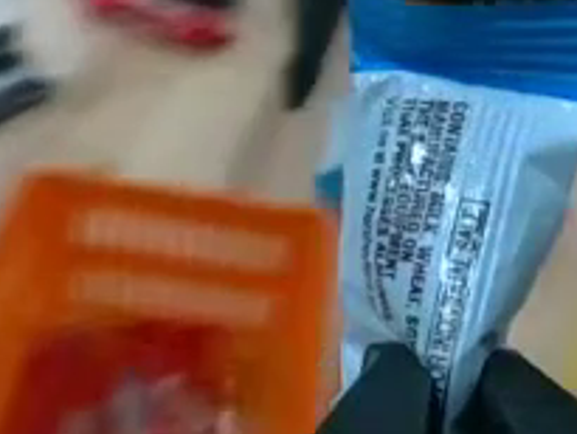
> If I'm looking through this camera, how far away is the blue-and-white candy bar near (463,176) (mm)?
Around 102 millimetres
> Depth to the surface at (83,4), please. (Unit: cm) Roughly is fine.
Around 56 centimetres
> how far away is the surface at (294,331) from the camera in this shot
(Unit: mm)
Around 327 millimetres
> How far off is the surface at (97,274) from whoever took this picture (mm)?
Around 348 millimetres
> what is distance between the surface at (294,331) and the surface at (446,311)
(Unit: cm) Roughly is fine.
Around 23 centimetres
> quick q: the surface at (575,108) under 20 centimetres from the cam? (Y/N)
Y
